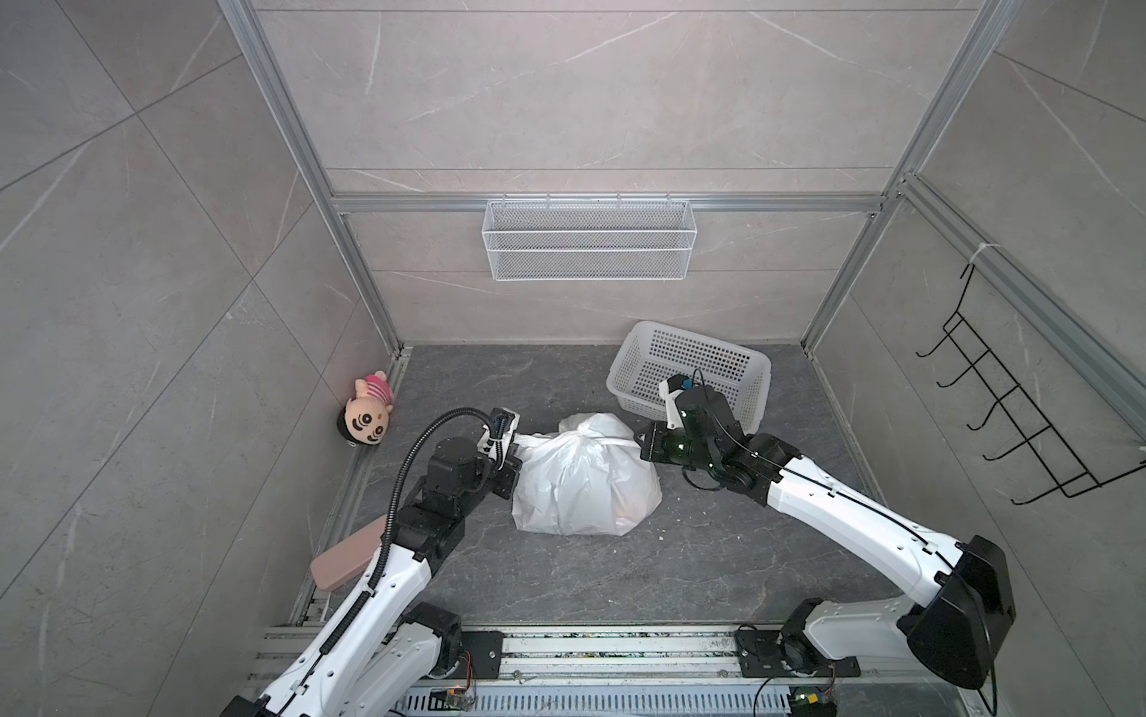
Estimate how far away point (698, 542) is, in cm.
88.2
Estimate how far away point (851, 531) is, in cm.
47.0
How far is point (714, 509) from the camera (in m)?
0.928
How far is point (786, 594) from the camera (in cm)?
82.2
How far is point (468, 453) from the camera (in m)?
0.586
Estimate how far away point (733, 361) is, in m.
1.105
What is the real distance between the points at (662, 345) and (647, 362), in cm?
6.3
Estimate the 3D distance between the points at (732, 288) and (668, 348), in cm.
22.5
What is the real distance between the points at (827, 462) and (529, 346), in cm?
80.7
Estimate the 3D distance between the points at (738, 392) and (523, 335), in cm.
60.9
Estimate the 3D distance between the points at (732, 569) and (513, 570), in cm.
42.8
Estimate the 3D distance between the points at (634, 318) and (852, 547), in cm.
82.6
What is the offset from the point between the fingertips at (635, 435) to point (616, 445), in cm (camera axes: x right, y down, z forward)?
-3.4, 1.9, 0.8
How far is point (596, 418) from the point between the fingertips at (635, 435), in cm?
7.9
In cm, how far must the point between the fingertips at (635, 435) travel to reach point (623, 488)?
10.6
